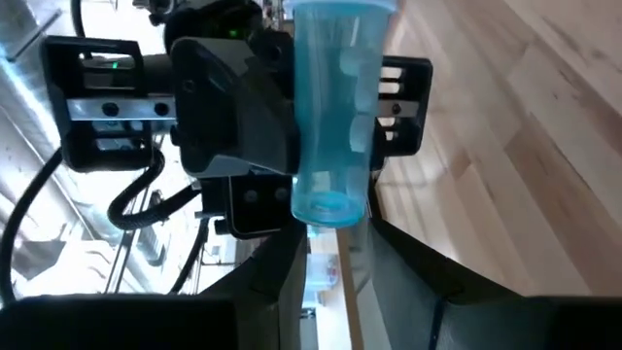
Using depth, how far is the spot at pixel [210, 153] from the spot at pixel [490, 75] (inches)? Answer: 11.9
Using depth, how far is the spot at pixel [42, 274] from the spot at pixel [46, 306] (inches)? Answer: 176.6
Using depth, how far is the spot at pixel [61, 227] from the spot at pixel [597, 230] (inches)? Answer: 180.9
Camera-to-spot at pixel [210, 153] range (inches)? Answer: 5.3
